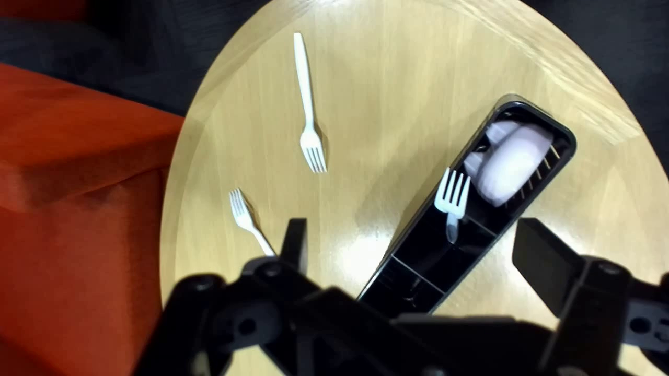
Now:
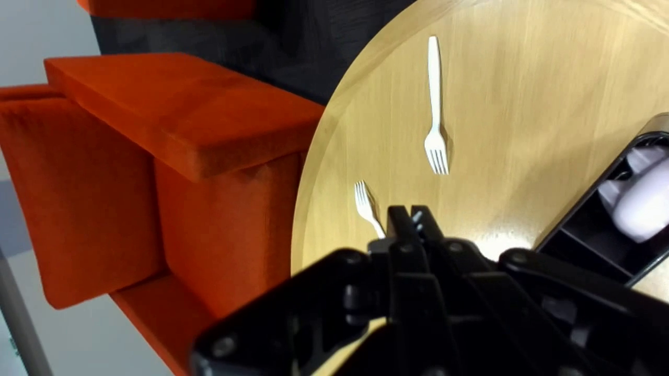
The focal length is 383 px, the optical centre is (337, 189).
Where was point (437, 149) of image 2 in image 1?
[313, 147]
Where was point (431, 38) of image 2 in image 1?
[296, 35]
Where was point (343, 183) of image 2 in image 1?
[215, 192]
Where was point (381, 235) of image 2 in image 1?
[265, 246]
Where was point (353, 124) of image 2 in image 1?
[221, 127]
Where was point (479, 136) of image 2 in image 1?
[351, 130]
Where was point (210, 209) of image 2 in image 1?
[46, 246]
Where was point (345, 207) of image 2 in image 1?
[221, 219]
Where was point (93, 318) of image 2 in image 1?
out of view
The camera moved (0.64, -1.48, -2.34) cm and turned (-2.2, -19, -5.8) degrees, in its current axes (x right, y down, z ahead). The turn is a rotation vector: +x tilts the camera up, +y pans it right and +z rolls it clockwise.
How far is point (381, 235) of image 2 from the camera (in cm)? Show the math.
Same point in image 1: (265, 246)
Lens distortion: small
Corrected for the turn = (265, 246) rotated by (2.2, 19, 5.8) degrees = (388, 229)
Disparity in x = 388 - 381 = 7 px, too small to triangulate
Depth by eye ≈ 56.2 cm
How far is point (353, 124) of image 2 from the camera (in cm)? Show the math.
Same point in image 1: (221, 127)
Lens distortion: small
Corrected for the turn = (221, 127) rotated by (2.2, 19, 5.8) degrees = (358, 110)
Disparity in y = 110 - 124 = -14 px
Pixels from centre = 110 - 189 = -79 px
Depth = (focal length * move down - pixels from centre * move ahead) / disparity = (383 * (-1.48) - (-79) * (-2.34)) / (-14) = (-566.84 - 184.86) / (-14) = -751.7 / (-14) = 53.7 cm
